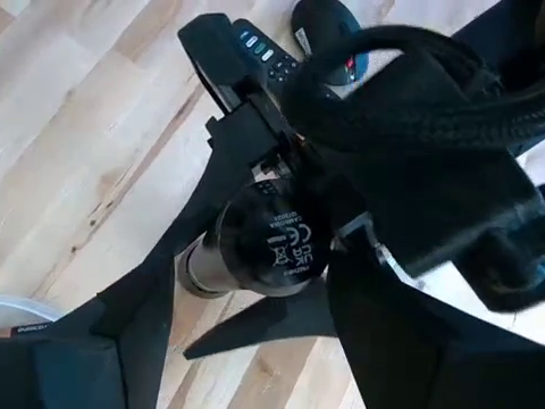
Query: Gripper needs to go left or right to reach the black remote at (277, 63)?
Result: right
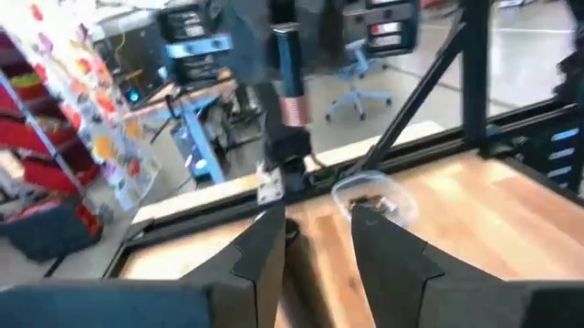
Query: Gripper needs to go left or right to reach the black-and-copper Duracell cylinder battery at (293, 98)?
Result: left
